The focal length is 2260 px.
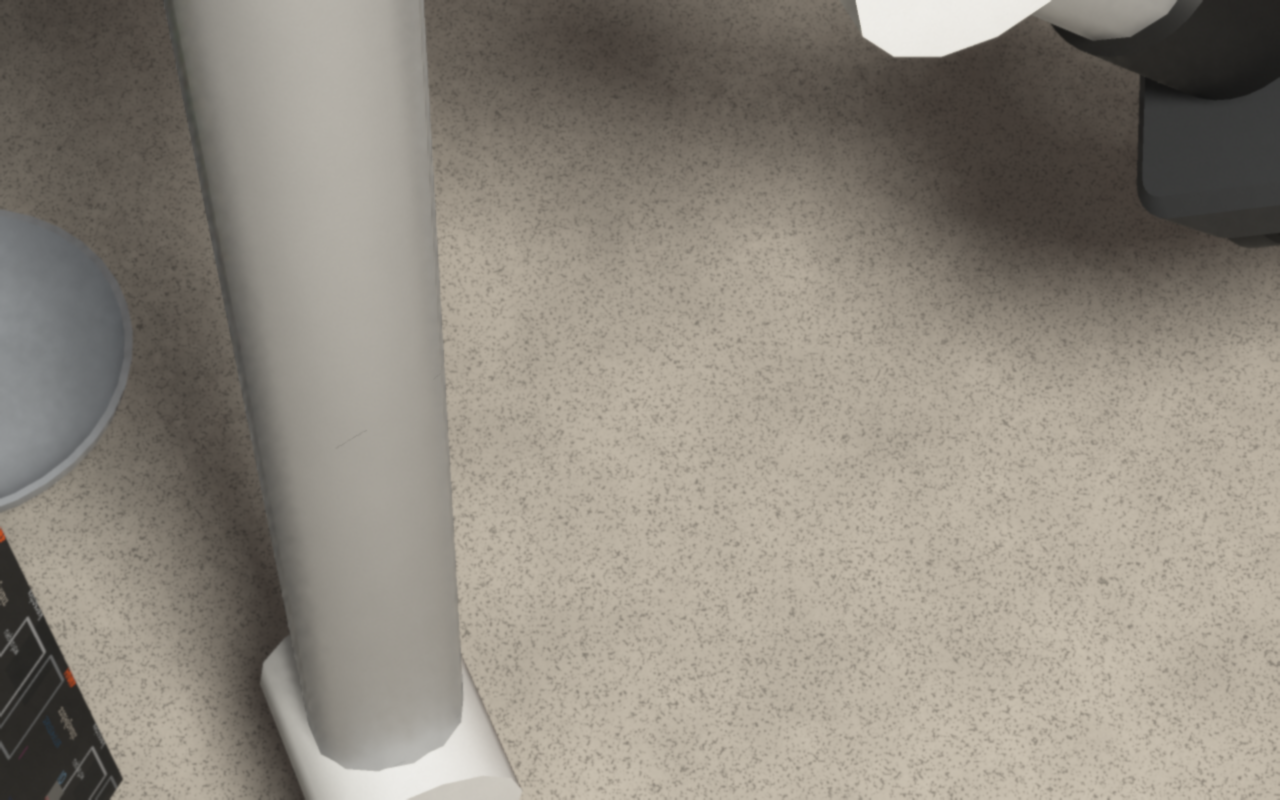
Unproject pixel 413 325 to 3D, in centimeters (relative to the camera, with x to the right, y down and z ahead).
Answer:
(-4.3, -1.4, 42.7)

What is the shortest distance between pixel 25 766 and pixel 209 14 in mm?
428

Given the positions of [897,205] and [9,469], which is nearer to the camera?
[9,469]

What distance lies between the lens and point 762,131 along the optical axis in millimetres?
949

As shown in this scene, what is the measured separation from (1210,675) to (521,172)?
342 millimetres

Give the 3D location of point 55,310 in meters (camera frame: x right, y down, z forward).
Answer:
(-0.229, -0.035, 0.885)

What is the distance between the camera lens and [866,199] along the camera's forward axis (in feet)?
3.06

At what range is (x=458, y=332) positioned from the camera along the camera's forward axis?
2.936 ft

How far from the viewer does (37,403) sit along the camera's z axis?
34.28 inches

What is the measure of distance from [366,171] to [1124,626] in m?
0.52

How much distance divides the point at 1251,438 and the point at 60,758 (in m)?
0.46

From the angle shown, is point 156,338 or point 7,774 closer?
point 7,774

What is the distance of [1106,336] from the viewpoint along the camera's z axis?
0.90 metres

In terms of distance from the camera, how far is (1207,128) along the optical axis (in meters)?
0.51

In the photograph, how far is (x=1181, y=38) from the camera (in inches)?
18.49

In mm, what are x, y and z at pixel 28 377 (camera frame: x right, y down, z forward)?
(-237, -9, 877)

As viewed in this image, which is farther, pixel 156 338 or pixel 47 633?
pixel 156 338

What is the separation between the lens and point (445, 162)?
93.8 cm

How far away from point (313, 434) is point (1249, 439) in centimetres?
52.2

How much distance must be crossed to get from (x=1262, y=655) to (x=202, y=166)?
1.795 ft

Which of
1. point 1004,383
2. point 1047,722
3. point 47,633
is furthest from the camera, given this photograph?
point 1004,383

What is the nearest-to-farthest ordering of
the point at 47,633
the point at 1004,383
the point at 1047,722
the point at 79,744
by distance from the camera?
the point at 47,633
the point at 79,744
the point at 1047,722
the point at 1004,383

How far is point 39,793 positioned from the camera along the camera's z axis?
733 millimetres
